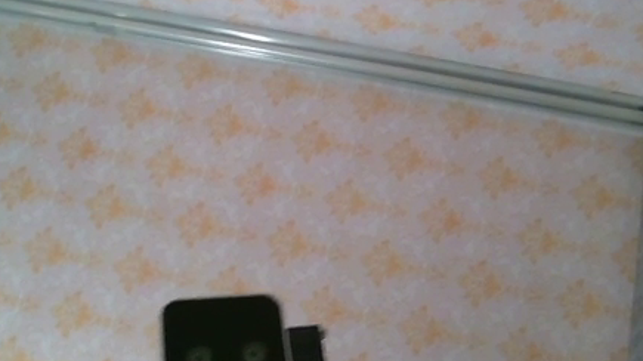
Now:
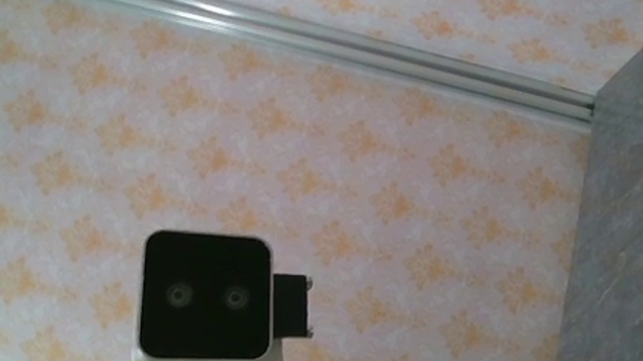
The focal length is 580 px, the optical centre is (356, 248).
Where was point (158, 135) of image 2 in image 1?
[205, 164]
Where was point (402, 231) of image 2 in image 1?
[454, 248]
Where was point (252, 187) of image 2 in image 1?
[299, 210]
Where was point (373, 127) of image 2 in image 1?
[418, 144]
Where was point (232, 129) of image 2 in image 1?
[278, 154]
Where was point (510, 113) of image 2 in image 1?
[559, 121]
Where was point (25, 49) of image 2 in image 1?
[76, 88]
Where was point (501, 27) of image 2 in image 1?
[547, 33]
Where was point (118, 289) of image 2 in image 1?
hidden
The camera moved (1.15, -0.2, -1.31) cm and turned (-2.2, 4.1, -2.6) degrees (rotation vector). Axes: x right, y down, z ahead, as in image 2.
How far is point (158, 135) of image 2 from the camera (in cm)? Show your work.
In image 1: (205, 164)
Lens distortion: small
Corrected for the turn = (205, 164) rotated by (2.2, -4.1, 2.6) degrees = (163, 131)
Shift in x = 163 - 158 = 5 px, too small to triangulate
Depth ~ 75.7 cm
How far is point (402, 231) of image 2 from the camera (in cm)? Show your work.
In image 1: (454, 248)
Lens distortion: small
Corrected for the turn = (454, 248) rotated by (2.2, -4.1, 2.6) degrees = (412, 229)
Shift in x = 412 - 402 = 10 px
Pixels from centre = 412 - 356 = 56 px
Depth = (focal length * move right - pixels from centre * move ahead) / shift = (580 * 1.15 - 56 * (-1.31)) / 10 = (667 - (-73.36)) / 10 = 740.36 / 10 = 74.0 cm
